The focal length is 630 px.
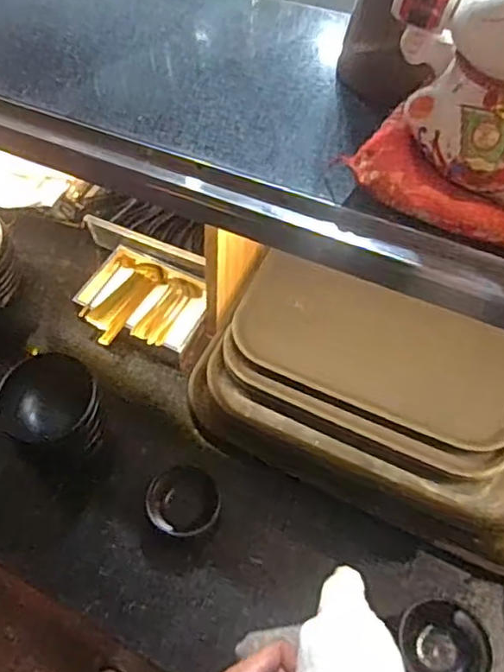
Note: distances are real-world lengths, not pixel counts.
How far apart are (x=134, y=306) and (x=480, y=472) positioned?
462mm

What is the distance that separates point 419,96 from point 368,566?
480mm

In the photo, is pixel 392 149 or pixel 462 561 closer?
pixel 392 149

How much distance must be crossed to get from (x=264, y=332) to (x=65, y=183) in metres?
0.377

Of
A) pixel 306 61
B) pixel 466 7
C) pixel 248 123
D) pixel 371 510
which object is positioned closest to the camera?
pixel 466 7

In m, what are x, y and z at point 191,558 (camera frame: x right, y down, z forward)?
(-0.070, 0.241, 0.699)

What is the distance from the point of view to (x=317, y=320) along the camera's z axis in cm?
81.9

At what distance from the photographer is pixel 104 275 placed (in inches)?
34.27

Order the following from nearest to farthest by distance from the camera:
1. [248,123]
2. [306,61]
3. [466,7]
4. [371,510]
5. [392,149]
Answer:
[466,7] < [392,149] < [248,123] < [306,61] < [371,510]

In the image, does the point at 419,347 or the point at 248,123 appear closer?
the point at 248,123

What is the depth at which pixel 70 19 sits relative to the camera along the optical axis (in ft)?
2.267

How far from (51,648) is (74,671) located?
0.075 metres

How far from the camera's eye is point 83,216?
86.3cm

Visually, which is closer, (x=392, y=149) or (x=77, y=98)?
(x=392, y=149)

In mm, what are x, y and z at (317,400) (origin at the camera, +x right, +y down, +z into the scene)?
(73, 74, 769)

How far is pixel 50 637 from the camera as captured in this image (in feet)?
4.608

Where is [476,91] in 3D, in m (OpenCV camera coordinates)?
(0.168, -0.187, 0.490)

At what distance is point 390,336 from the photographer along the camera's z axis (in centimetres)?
81.0

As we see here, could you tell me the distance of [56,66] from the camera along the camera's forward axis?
65.1 centimetres

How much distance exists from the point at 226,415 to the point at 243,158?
33.0 centimetres

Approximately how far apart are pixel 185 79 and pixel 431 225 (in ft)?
0.977

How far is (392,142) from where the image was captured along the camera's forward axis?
1.788 ft

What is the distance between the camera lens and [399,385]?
31.03 inches
